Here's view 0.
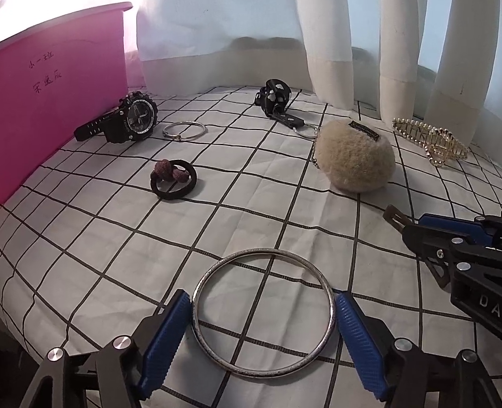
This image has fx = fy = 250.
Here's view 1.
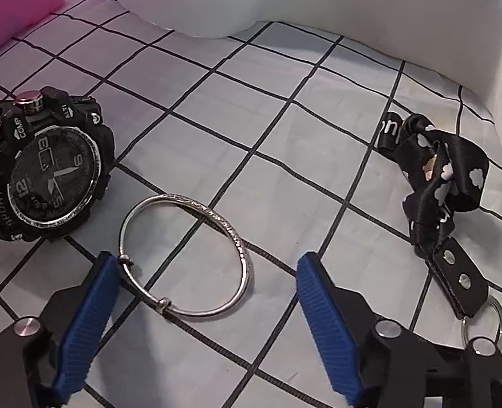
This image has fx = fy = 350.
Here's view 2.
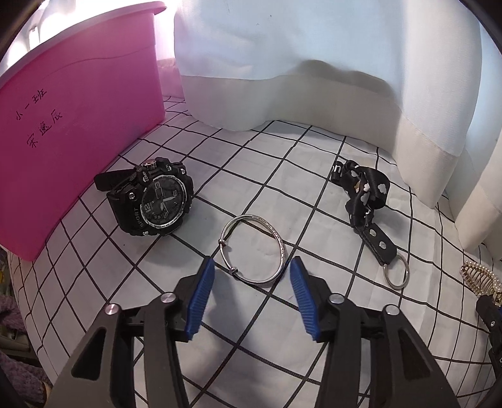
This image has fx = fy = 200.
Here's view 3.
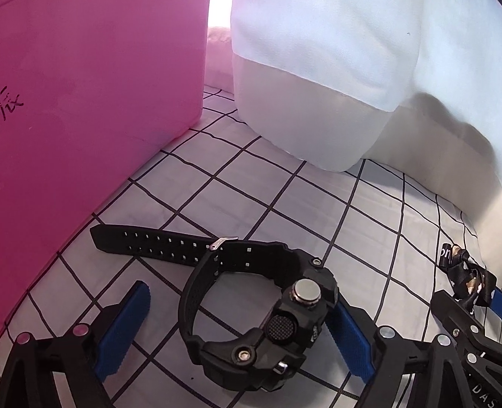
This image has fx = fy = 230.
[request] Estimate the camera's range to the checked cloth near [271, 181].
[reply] 0.167 m
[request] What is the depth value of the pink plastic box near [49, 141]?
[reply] 0.074 m
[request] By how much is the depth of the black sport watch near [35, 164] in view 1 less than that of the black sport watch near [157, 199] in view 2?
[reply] 0.023 m
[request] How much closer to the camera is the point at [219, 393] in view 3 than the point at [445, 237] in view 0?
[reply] 0.029 m
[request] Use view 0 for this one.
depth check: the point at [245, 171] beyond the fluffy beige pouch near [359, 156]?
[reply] yes
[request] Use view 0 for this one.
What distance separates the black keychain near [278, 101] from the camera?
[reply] 0.278 m
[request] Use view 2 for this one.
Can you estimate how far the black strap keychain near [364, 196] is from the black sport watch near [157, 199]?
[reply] 0.147 m
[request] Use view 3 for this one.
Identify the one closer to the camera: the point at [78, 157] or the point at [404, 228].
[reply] the point at [78, 157]
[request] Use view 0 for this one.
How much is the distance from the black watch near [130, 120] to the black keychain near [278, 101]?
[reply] 0.168 m
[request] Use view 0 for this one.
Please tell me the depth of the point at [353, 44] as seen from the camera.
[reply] 0.306 m
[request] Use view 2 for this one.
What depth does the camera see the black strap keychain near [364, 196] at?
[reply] 0.129 m
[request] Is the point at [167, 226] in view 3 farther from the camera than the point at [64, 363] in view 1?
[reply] yes
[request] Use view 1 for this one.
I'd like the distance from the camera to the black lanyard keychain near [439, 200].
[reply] 0.127 m
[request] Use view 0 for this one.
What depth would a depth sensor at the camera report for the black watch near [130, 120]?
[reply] 0.232 m
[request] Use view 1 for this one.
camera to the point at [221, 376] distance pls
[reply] 0.107 m
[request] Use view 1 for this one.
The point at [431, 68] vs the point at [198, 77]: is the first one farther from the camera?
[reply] yes
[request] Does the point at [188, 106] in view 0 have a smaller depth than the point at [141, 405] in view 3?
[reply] no
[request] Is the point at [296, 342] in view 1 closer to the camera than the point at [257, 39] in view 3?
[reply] yes
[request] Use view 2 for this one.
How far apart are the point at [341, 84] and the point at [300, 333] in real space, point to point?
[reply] 0.250 m
